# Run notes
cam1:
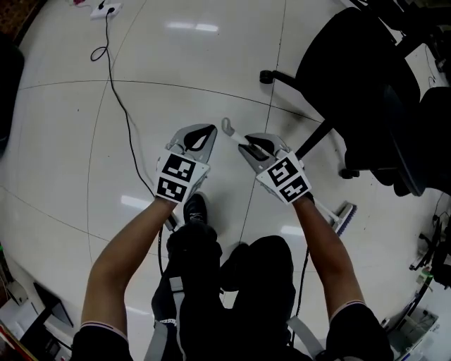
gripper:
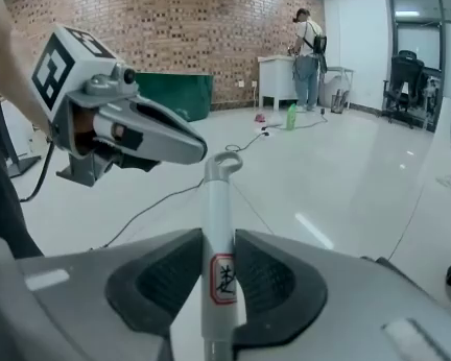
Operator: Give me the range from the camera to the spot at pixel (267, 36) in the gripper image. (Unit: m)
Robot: 1.83 m
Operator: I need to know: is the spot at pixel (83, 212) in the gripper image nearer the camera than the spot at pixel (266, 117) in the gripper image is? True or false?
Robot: true
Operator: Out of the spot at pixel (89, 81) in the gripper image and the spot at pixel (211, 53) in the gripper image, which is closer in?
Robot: the spot at pixel (89, 81) in the gripper image
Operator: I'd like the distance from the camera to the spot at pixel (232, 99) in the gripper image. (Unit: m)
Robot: 2.23 m
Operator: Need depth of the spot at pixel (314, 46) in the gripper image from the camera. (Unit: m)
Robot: 1.47 m
